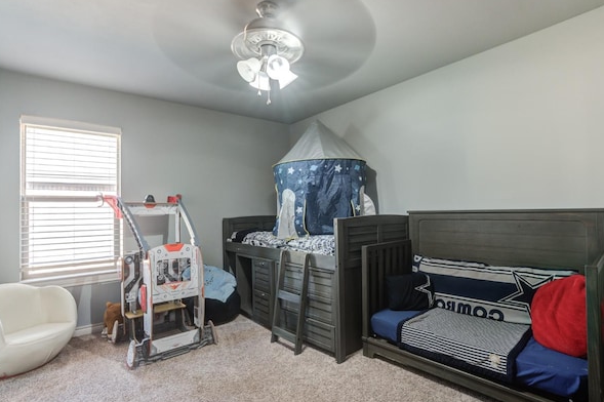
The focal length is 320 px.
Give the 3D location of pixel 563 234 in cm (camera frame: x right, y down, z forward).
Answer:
(188, 24, 229)

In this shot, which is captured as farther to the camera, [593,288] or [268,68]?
[268,68]

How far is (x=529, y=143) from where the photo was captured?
8.15 ft

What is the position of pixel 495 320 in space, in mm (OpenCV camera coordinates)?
(1411, 870, 2318)

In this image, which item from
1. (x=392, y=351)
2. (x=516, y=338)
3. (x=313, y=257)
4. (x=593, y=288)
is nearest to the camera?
(x=593, y=288)

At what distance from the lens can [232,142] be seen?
4.36 m

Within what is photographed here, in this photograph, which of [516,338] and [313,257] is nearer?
[516,338]

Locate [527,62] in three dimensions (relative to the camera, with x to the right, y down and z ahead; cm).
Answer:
(175, -108, 249)

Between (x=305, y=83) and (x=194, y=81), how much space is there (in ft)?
3.66

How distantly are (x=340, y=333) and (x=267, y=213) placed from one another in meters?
2.48

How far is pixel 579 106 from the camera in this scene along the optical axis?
2.25m

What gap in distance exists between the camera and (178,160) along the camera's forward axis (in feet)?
12.7

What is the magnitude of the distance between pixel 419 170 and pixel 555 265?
135 cm

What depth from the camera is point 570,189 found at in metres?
2.29

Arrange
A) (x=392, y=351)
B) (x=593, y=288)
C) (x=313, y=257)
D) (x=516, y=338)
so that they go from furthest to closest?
(x=313, y=257) → (x=392, y=351) → (x=516, y=338) → (x=593, y=288)

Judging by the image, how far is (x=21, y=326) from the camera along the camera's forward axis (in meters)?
2.68

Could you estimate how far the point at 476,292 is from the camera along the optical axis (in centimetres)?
245

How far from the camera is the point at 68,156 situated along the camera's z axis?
3.22 m

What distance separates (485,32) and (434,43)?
0.36 meters

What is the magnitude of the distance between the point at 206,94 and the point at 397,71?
2055 mm

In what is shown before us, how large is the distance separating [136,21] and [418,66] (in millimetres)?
2332

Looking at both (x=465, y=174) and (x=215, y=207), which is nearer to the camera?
(x=465, y=174)

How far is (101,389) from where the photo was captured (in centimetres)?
222
